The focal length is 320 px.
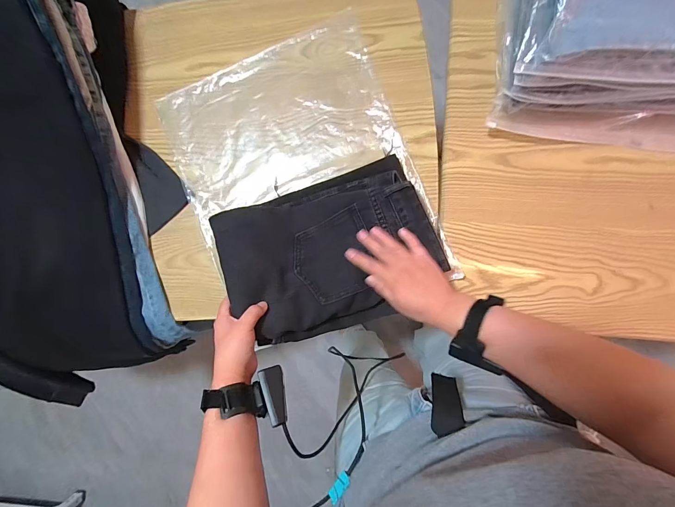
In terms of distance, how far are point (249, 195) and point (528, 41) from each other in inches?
18.18

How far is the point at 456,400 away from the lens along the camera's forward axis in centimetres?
37.0

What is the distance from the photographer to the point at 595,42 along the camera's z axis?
0.365m

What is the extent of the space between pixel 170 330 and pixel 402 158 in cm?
52.7

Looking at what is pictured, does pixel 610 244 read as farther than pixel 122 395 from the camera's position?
No

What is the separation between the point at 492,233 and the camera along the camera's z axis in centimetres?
51.7

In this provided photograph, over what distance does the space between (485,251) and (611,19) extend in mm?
314

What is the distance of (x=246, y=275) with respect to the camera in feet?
1.528

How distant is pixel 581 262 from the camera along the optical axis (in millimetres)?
502

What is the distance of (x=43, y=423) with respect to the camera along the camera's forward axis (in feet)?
4.699

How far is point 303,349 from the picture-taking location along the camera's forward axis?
128.1cm

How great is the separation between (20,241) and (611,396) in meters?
0.777

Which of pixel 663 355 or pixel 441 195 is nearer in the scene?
pixel 441 195

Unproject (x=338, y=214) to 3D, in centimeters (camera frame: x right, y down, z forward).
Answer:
(0.2, -6.3, 51.9)

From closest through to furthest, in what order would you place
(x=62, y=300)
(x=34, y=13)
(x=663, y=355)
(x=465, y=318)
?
1. (x=465, y=318)
2. (x=34, y=13)
3. (x=62, y=300)
4. (x=663, y=355)

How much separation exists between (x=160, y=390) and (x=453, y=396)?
1533 millimetres

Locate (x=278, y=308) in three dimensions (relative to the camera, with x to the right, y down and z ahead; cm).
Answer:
(-8.6, 8.0, 46.6)

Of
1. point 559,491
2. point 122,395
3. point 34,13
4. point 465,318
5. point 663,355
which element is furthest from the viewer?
point 122,395

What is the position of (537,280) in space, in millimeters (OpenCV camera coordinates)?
(318, 43, 508)

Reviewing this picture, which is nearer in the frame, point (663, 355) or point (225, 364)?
point (225, 364)

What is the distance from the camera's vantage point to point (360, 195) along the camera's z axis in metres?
0.513

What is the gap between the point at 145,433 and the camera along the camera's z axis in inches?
58.55

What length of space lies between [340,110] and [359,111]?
0.034 m
